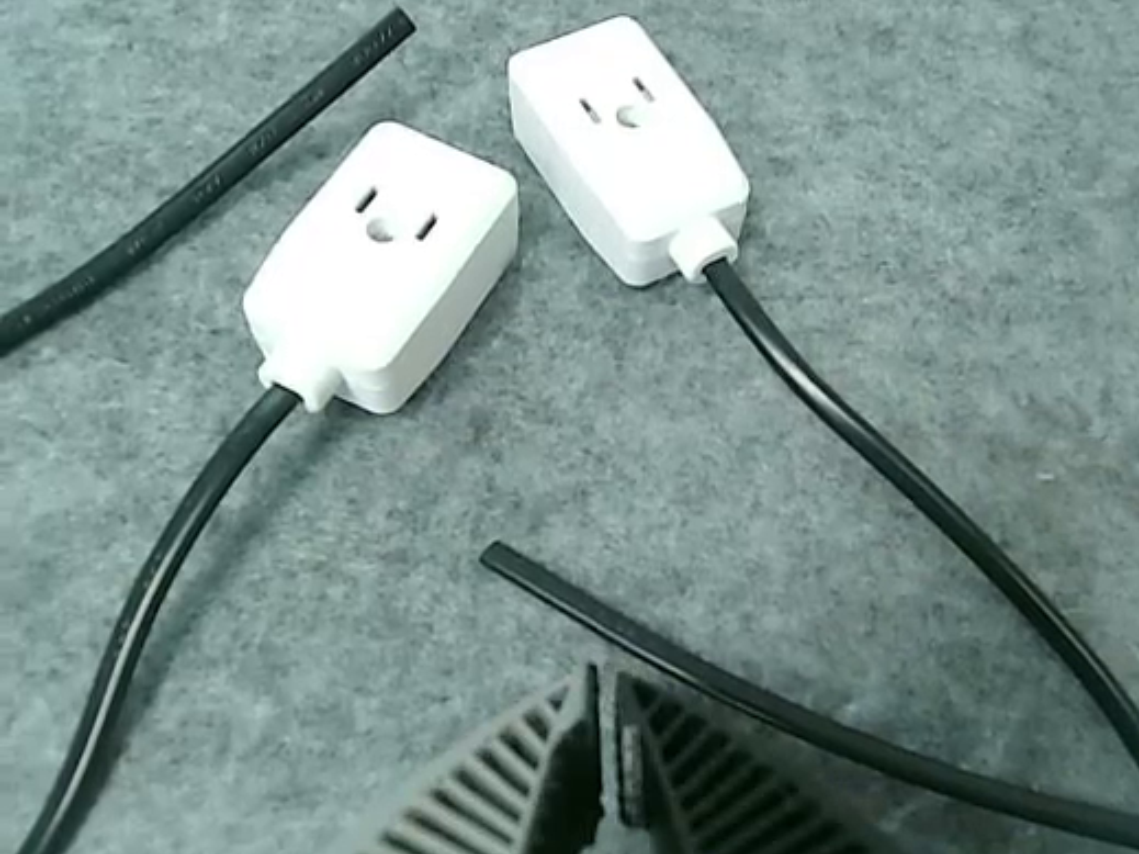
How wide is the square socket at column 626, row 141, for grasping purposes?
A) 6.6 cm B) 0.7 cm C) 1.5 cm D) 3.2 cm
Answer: D)
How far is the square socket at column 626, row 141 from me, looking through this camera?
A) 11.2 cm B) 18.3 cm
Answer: B)
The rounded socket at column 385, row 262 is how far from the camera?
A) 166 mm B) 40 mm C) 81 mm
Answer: A)
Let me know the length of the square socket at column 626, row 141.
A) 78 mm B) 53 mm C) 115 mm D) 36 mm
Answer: B)
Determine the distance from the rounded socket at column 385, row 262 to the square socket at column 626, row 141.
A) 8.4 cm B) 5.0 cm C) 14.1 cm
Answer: B)
